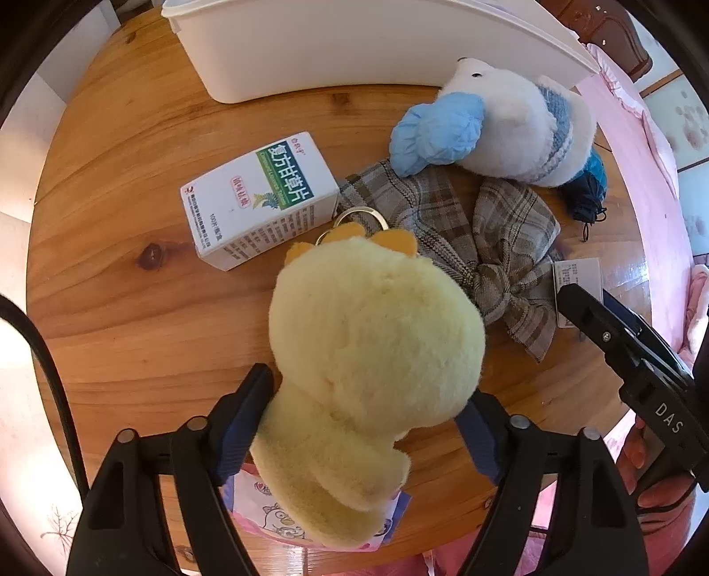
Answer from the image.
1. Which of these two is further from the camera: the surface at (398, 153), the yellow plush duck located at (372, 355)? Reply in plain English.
The surface at (398, 153) is deeper.
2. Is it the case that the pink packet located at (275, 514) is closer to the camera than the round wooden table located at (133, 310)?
yes
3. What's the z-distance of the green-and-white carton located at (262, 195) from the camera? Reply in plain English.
0.096 m.
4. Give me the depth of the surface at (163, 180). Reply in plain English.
0.121 m or so.
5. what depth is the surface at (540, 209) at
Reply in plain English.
The surface at (540, 209) sits about 0.145 m away.
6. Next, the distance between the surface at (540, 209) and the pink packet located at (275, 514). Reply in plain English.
approx 0.233 m
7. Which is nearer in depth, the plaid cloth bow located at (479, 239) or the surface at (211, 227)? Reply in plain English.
The surface at (211, 227) is in front.
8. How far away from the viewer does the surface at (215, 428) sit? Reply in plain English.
0.067 m or so.
